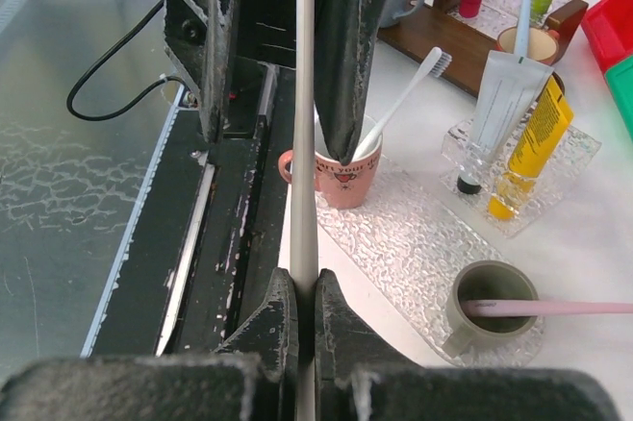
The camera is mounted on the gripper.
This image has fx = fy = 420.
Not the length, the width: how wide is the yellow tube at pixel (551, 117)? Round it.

3 centimeters.

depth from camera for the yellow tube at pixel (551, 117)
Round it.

32 centimeters.

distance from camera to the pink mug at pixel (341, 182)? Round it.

39 centimeters.

